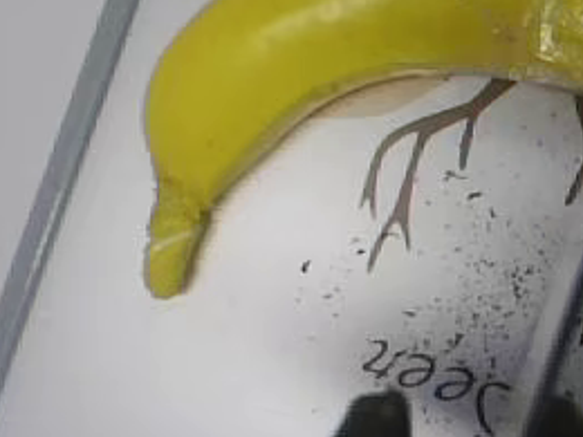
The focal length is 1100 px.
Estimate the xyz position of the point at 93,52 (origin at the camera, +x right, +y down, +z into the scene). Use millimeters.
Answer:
(-48, -41, 279)

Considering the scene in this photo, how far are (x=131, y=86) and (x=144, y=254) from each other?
0.042m

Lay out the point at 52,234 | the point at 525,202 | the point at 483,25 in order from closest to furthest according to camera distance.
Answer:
the point at 483,25, the point at 525,202, the point at 52,234

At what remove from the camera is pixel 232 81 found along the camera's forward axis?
0.240m

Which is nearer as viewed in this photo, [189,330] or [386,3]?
[386,3]

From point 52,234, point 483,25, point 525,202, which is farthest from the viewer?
point 52,234

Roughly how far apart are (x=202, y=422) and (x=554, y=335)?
8.7 cm

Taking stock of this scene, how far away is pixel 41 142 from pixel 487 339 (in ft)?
0.395

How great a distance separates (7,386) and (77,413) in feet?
0.060

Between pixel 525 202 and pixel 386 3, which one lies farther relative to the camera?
pixel 525 202

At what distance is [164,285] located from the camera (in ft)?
0.868

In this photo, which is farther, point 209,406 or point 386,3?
point 209,406

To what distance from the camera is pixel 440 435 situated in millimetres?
259

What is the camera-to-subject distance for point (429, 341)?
0.851ft

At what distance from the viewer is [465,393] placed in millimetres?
258

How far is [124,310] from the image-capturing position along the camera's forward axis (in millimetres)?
275

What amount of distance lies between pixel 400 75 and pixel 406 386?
7.4cm

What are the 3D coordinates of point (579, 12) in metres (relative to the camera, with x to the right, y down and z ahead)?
(0.060, -0.043, 0.224)

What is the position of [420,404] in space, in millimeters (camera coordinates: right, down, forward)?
(30, 44, 260)

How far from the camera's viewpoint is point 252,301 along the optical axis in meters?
0.268

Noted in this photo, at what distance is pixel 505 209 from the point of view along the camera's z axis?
0.256 m

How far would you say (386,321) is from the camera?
0.858ft

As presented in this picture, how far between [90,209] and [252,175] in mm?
40
